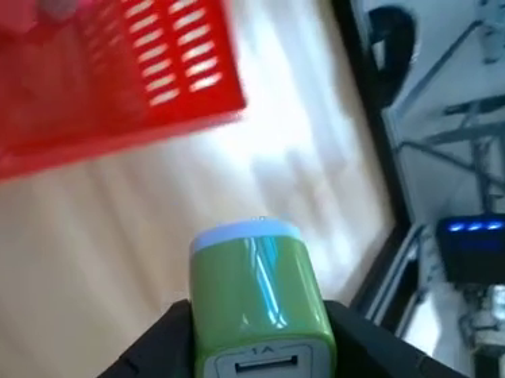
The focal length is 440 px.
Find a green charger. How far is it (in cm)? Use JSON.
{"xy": [265, 344], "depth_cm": 8.0}
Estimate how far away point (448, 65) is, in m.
3.118
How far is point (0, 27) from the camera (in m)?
0.123
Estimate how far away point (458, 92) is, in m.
3.226
